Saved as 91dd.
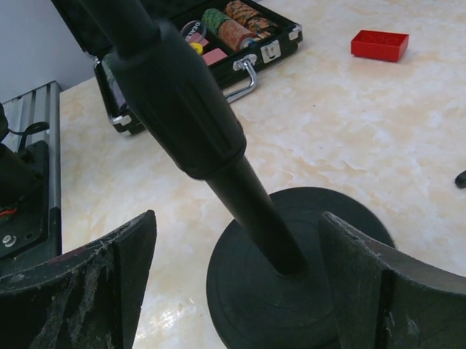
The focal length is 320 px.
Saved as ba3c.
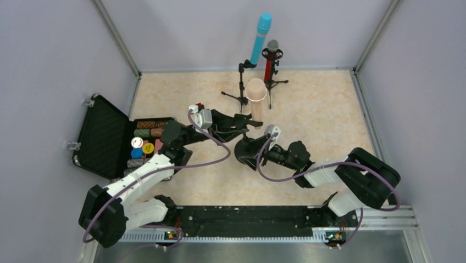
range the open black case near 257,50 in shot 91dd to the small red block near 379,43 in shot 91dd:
158 mm
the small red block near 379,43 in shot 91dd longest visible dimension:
68 mm
